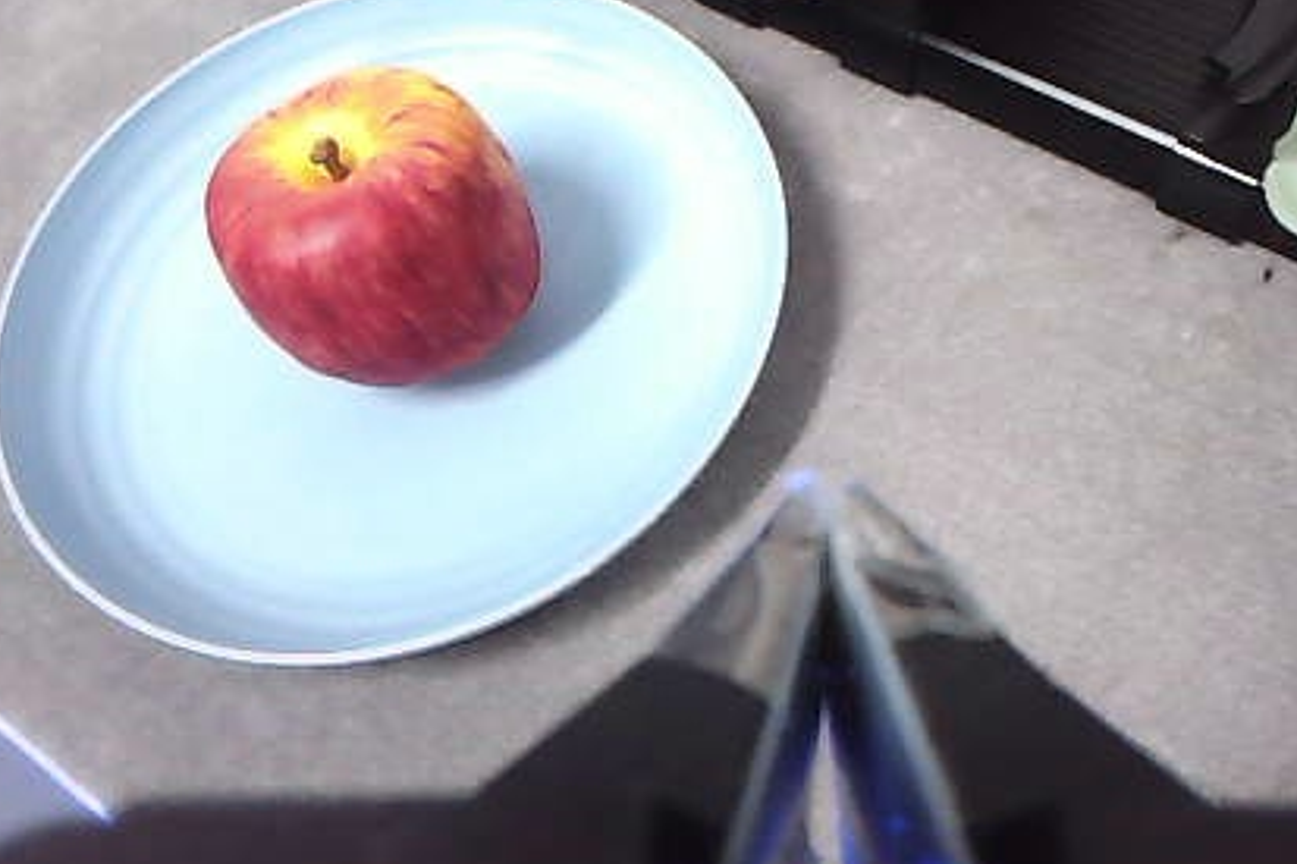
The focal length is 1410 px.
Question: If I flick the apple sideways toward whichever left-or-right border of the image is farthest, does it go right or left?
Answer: right

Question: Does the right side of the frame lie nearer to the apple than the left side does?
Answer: no

